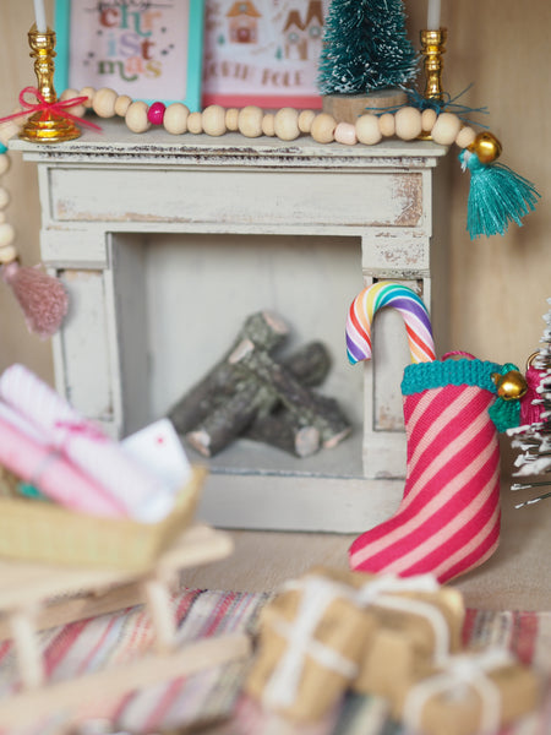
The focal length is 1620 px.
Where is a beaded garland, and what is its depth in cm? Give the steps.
Location: (274, 120)
Edge pixels: (61, 98), (473, 135)
Size in the image = √((473 - 61)² + (135 - 98)²) = 414 px
Actual size ≈ 9.8 cm
Depth = focal length · actual size / size in the image = 1620 · 9.8 / 414 = 38.3 cm
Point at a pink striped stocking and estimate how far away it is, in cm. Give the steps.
Location: (442, 475)
Edge pixels: (423, 571), (467, 360)
Size in the image = √((467 - 423)² + (571 - 360)²) = 216 px
Actual size ≈ 5.0 cm
Depth = focal length · actual size / size in the image = 1620 · 5.0 / 216 = 37.5 cm
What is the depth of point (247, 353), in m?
0.429
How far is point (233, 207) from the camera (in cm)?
39.3
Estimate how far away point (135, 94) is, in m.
0.408
